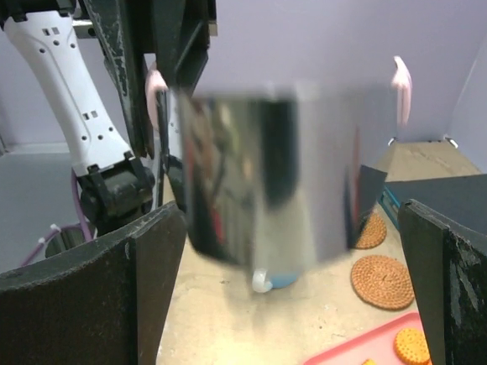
Checking: how far is the pink tray near column 369, row 346 from my camera right now? [centimeters] Return JSON.
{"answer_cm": 46.9}
Left or right of the gripper: the pink tray near column 369, row 346? Return JSON.
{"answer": "right"}
